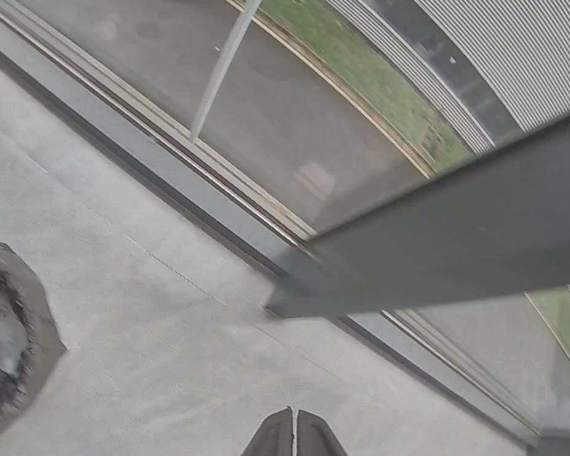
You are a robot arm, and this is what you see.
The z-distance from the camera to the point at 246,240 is 66.1cm.
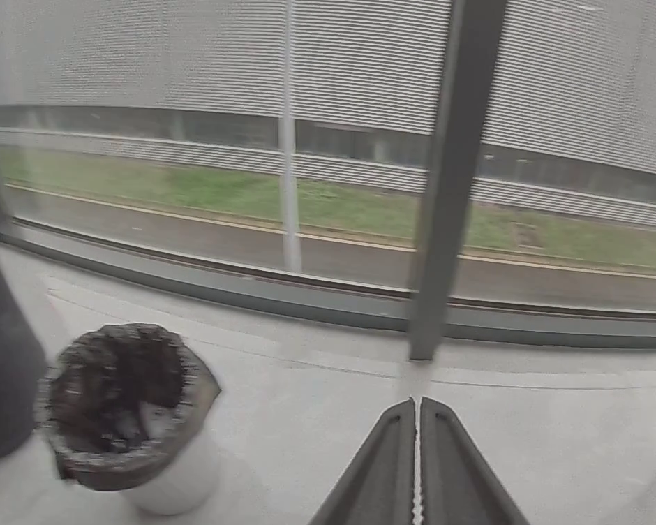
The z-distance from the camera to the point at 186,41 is 65.1cm.
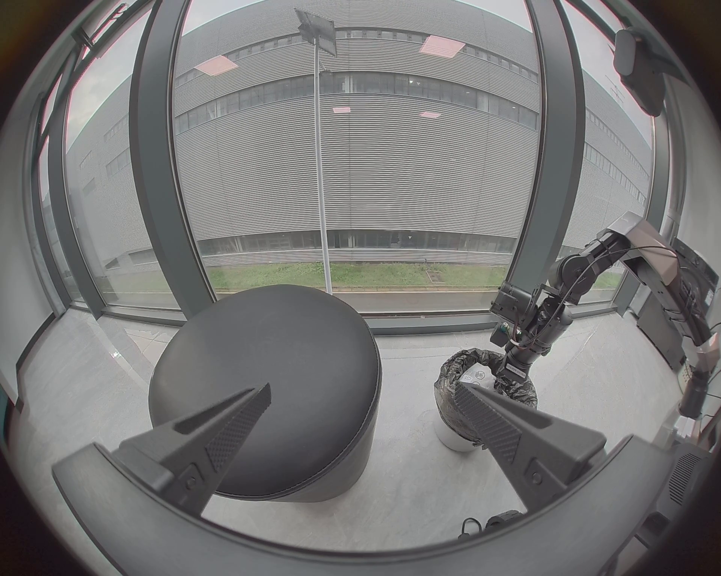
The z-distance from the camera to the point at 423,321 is 82.7cm.
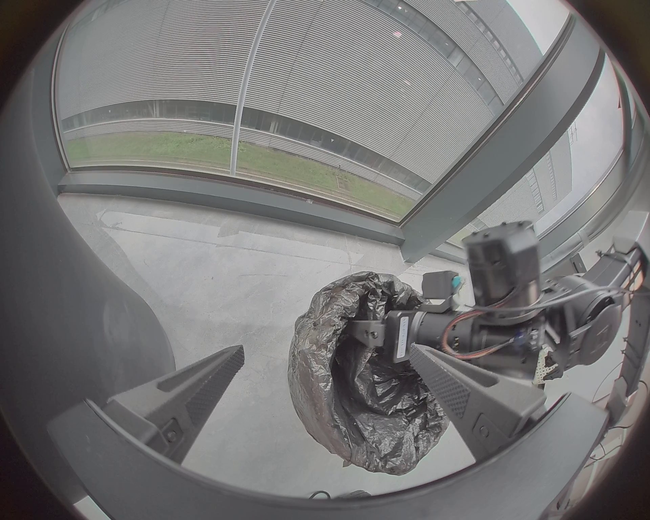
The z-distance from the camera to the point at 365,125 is 36.9cm.
